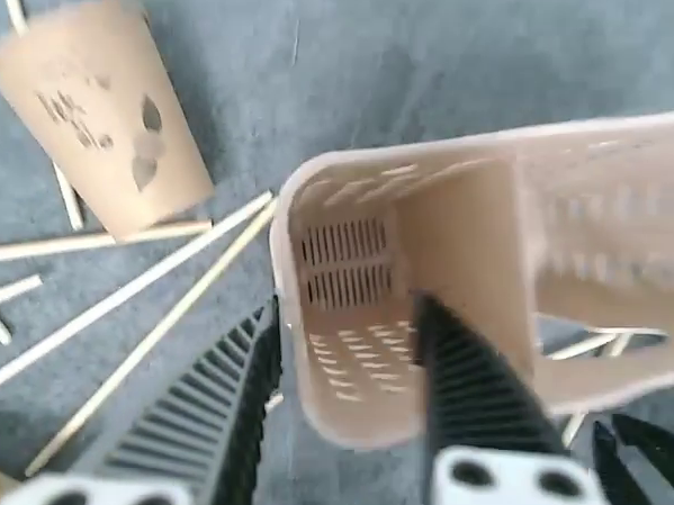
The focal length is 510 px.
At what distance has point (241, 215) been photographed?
272 millimetres

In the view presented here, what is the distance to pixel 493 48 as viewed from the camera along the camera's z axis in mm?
279

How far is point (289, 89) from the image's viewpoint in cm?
27.9

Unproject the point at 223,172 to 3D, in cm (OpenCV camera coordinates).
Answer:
(-6.2, -4.3, 27.7)

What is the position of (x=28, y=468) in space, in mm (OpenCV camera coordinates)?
(-162, 114, 267)

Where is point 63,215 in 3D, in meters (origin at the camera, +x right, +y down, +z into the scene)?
(-0.149, -0.020, 0.278)

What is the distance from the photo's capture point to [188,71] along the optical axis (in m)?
0.274

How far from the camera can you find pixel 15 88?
0.677 feet

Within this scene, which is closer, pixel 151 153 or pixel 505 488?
pixel 505 488

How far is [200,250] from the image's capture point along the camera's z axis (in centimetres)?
27.4

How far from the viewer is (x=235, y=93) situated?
277 mm

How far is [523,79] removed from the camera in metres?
0.278

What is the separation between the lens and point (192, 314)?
27.4 centimetres

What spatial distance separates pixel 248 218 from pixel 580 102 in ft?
0.631

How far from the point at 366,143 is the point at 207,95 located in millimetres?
90

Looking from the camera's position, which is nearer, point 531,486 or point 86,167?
point 531,486

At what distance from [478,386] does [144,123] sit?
0.181 m

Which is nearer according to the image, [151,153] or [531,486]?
[531,486]

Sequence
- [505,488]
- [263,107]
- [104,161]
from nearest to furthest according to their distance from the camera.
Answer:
1. [505,488]
2. [104,161]
3. [263,107]

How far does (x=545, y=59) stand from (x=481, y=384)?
0.237 metres

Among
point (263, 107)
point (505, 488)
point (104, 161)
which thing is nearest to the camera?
point (505, 488)

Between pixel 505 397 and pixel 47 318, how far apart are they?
25.6cm
